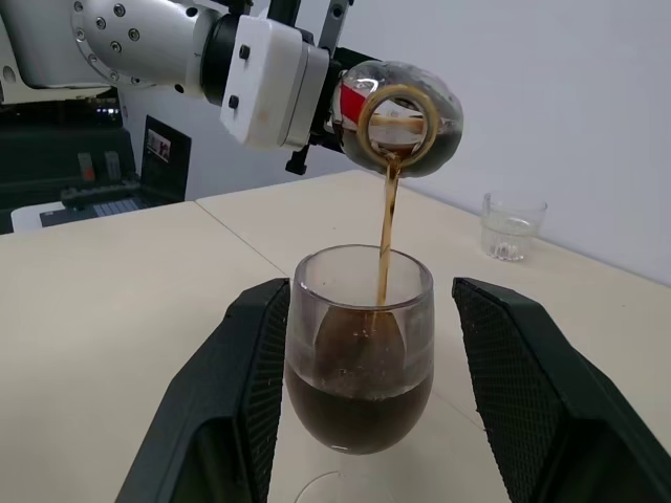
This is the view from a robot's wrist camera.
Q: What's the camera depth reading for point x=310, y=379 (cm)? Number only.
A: 16.5
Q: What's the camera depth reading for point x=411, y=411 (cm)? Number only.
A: 17.4
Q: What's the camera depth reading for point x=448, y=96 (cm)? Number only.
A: 16.1
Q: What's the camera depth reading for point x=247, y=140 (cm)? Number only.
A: 17.0
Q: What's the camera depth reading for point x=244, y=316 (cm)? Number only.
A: 7.6
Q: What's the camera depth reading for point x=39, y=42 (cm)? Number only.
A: 20.9
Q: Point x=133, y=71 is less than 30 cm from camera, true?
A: Yes.
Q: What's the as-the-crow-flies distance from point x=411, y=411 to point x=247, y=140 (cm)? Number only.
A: 13.2
